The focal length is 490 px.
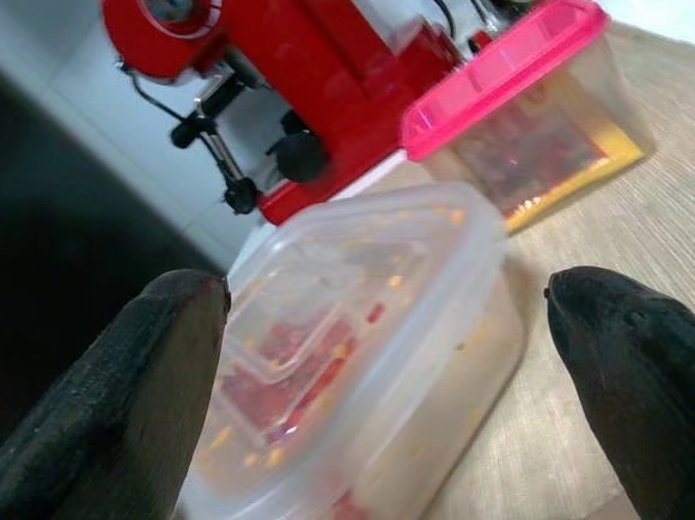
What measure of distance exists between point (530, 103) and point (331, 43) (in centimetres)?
27.6

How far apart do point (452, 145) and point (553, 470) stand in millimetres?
139

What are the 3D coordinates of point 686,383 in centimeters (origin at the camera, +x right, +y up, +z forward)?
(4.4, -1.6, 6.1)

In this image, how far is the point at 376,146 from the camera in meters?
0.47

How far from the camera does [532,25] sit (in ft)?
0.73

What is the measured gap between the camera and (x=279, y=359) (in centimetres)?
24.1

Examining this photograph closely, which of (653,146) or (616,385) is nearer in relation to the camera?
(616,385)

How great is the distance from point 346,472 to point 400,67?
0.38m

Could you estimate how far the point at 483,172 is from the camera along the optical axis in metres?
0.22

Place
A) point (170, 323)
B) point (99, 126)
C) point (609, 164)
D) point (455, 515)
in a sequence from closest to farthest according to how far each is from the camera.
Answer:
1. point (170, 323)
2. point (455, 515)
3. point (609, 164)
4. point (99, 126)

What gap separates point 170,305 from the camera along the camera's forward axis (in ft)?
0.25

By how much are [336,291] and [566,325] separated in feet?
0.54

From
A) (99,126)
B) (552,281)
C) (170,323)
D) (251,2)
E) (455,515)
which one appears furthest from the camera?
(99,126)

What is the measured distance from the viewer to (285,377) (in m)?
0.22

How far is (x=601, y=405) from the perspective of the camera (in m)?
0.08

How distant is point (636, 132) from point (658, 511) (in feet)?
0.57

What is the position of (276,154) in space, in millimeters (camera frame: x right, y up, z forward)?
(-70, 104, 476)

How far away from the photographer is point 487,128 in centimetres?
21.3

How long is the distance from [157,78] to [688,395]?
512mm

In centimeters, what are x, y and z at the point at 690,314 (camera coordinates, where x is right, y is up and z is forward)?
(5.0, -0.8, 7.0)

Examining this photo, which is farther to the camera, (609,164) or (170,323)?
(609,164)

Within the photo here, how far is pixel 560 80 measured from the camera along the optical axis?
200mm

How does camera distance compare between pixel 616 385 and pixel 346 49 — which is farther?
pixel 346 49
